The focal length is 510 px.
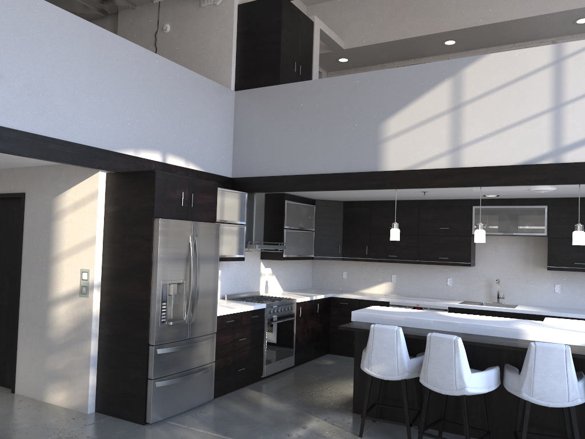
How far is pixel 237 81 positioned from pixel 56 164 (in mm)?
2536

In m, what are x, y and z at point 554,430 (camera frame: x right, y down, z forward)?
(2.06, 1.60, 3.99)

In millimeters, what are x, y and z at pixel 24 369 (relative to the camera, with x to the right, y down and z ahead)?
(-2661, 1410, 5026)

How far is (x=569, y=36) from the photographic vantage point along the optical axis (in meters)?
7.01

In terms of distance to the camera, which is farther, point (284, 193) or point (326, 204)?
point (326, 204)

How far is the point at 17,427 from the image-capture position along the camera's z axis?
4.17 meters

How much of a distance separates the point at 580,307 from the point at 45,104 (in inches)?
255

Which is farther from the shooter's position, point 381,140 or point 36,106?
point 381,140

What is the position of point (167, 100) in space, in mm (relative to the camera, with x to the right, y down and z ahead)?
(-1322, -1345, 5366)

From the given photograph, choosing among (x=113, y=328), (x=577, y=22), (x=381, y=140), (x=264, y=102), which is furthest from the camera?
(x=577, y=22)

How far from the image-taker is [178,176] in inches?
182

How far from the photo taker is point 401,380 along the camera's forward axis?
4.12 metres

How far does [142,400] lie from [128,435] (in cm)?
32

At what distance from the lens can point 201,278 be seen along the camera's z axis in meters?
4.83

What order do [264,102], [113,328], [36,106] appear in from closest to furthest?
[36,106]
[113,328]
[264,102]

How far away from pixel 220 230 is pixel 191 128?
4.44ft

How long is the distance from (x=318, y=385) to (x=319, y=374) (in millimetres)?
517

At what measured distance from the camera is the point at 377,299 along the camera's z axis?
23.2 ft

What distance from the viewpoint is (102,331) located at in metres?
4.62

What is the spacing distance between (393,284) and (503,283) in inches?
60.8

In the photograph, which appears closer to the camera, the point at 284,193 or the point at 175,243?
the point at 175,243

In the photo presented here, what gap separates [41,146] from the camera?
13.4ft

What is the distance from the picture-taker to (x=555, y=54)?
4640mm
